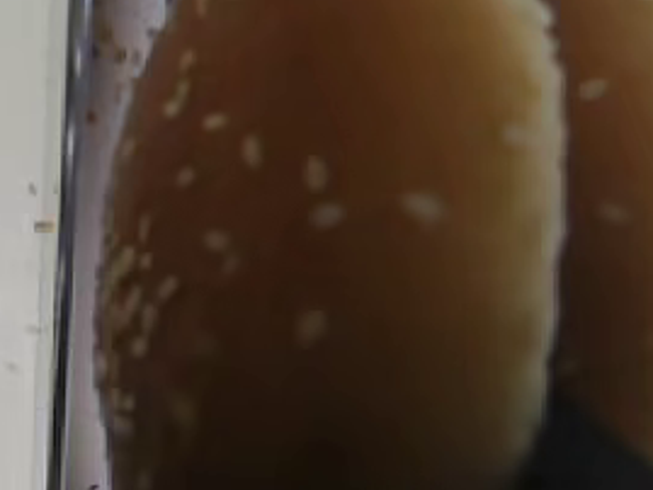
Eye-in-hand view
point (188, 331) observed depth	9 centimeters
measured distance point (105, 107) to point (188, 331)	12 centimeters
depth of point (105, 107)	20 centimeters
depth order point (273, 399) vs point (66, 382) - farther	point (66, 382)
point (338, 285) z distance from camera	9 centimeters
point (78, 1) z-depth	19 centimeters
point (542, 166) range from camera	10 centimeters
